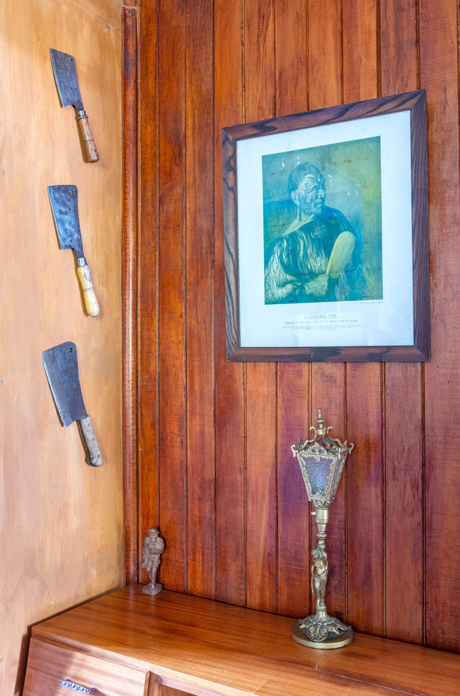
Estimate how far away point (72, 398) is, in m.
1.480
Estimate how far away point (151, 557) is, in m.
1.593
